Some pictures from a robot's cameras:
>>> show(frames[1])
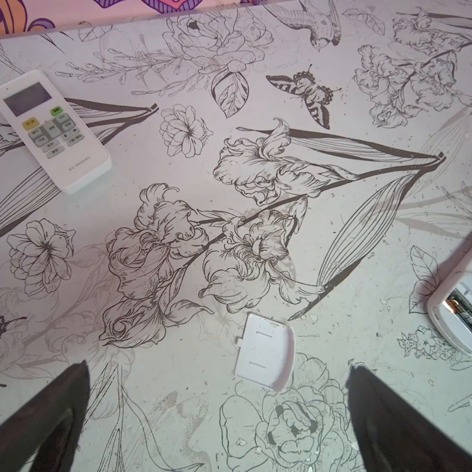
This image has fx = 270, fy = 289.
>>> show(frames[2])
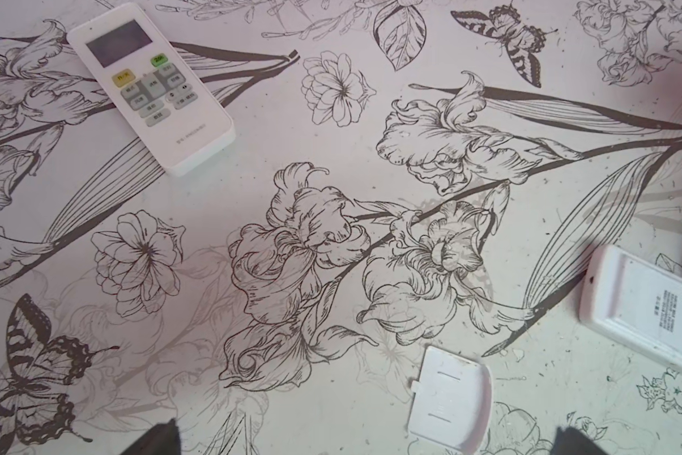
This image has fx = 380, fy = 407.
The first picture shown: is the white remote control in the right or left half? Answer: left
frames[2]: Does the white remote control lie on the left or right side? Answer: left
